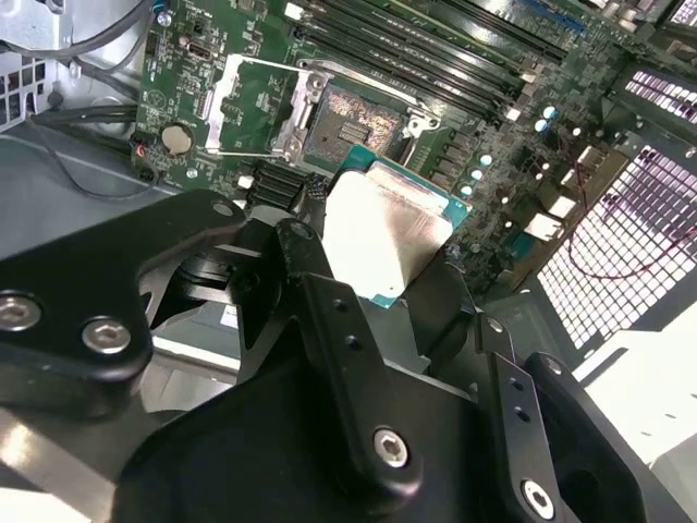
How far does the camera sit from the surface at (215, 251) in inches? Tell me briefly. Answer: Maybe 3.9 inches.
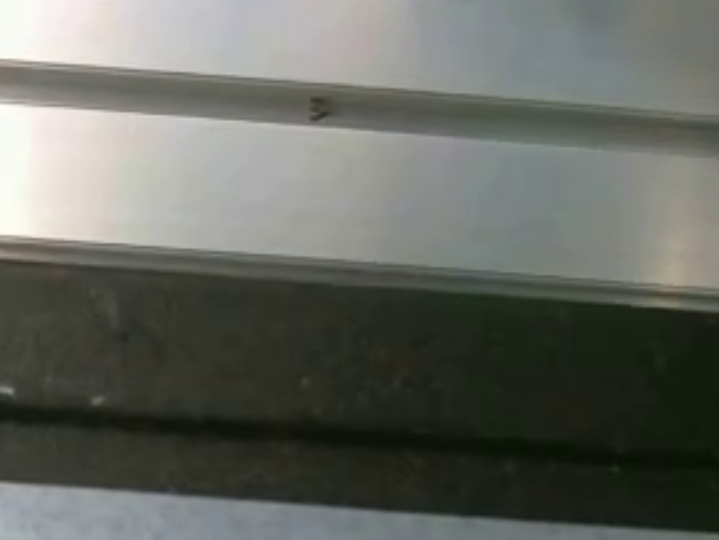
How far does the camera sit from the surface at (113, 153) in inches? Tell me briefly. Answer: Maybe 9.4 inches.
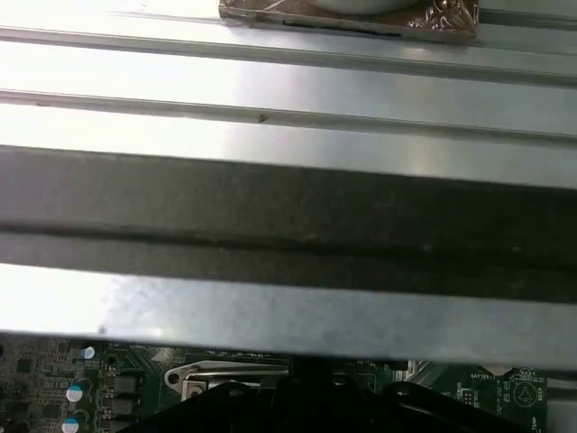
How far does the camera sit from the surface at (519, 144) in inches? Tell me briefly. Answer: Maybe 8.8 inches.
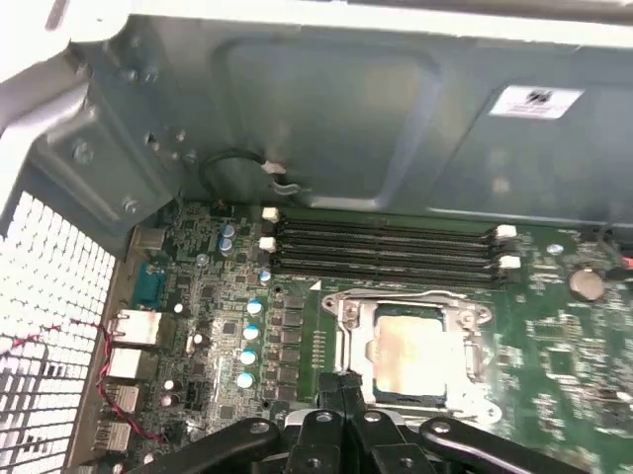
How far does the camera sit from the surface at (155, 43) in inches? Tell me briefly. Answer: Maybe 5.4 inches.
